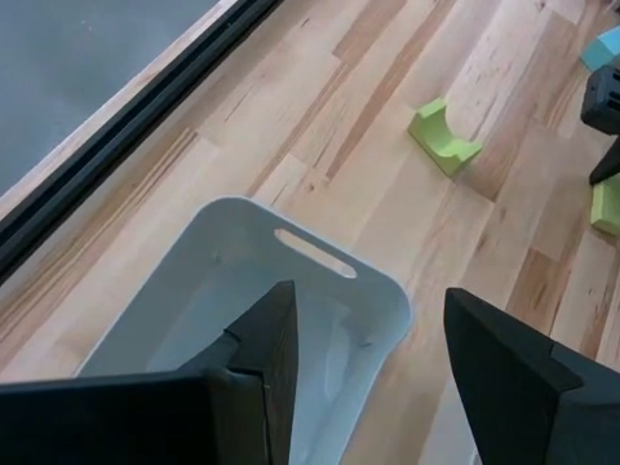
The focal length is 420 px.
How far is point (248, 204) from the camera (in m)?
0.245
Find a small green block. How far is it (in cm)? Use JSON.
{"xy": [612, 191], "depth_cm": 39.9}
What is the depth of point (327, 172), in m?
0.355
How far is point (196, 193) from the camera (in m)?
0.323
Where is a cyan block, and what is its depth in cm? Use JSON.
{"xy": [618, 40], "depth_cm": 45.9}
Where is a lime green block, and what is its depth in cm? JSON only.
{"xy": [448, 149], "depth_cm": 37.3}
